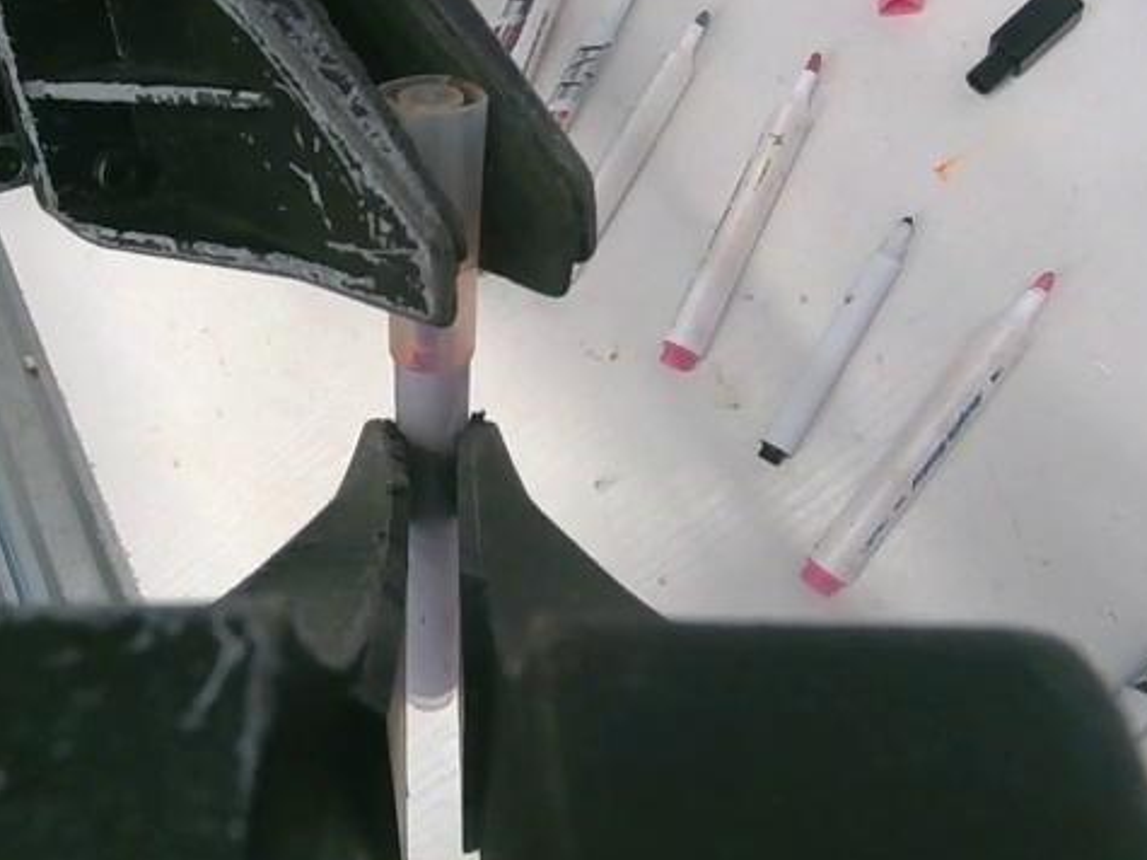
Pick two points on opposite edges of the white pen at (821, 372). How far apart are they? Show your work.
True span ≈ 8.4 cm
Edges: (768, 462), (911, 221)
Span in the image = √((911 − 768)² + (462 − 221)²) = 280 px
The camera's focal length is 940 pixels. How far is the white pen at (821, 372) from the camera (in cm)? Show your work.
Depth = focal length × true span ÷ span in the image = 940 × 8.4 ÷ 280 = 28.2 cm
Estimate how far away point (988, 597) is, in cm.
25.7
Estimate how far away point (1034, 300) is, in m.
0.263
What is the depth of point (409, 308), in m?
0.113
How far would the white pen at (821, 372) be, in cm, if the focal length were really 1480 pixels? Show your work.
Depth = focal length × true span ÷ span in the image = 1480 × 8.4 ÷ 280 = 44.4 cm
